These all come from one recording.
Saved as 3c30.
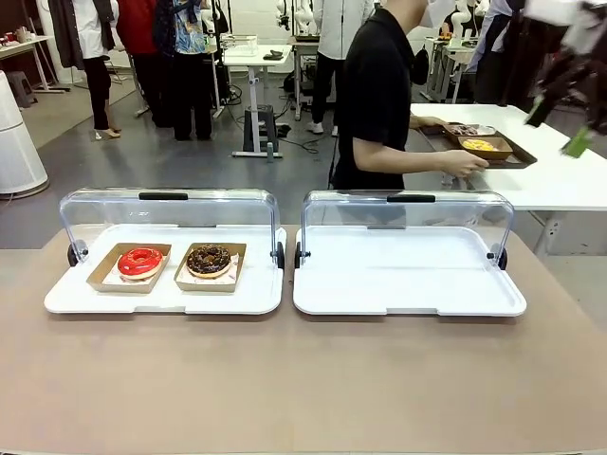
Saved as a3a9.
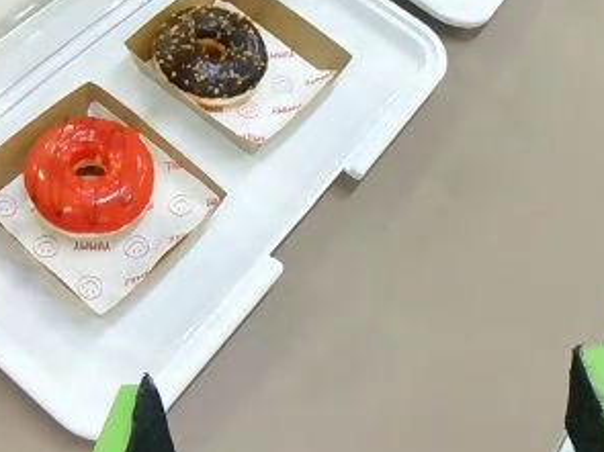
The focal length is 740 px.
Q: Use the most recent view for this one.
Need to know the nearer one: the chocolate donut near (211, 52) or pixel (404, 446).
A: pixel (404, 446)
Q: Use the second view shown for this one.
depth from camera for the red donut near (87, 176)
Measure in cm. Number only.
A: 50.3
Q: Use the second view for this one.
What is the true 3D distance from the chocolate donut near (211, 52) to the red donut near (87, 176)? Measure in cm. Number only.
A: 15.4
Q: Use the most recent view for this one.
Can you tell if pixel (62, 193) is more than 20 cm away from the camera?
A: yes
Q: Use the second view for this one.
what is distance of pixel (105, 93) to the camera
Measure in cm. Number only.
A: 53.7
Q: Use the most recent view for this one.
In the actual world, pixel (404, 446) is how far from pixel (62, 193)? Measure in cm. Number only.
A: 29.5
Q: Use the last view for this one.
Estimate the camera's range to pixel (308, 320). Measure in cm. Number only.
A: 53.2
